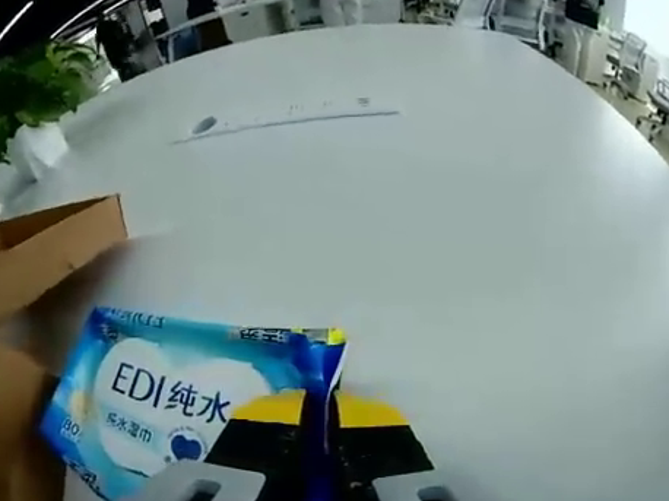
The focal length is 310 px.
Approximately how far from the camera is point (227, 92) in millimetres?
475

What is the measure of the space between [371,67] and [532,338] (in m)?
0.479

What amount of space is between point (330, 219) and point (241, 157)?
14.9cm

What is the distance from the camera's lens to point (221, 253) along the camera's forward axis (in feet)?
0.777

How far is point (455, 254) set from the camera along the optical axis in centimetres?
21.1

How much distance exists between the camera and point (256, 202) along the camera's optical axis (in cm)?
27.0

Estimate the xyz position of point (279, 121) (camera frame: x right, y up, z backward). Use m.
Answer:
(-0.068, 0.163, -0.364)

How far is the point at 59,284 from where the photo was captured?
238 millimetres

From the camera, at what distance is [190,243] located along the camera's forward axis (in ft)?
0.815

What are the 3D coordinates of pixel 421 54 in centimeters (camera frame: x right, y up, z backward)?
(17.6, 38.4, -50.4)

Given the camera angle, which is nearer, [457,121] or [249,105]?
[457,121]

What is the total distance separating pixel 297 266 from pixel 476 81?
0.426 meters

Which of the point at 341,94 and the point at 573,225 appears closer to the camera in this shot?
the point at 573,225

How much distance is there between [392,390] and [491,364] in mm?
62

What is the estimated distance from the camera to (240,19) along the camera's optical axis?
2.209 m

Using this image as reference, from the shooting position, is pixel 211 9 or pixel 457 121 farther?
pixel 211 9

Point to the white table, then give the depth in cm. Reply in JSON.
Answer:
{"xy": [497, 250], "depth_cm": 20.8}

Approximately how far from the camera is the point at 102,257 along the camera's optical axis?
25.3cm
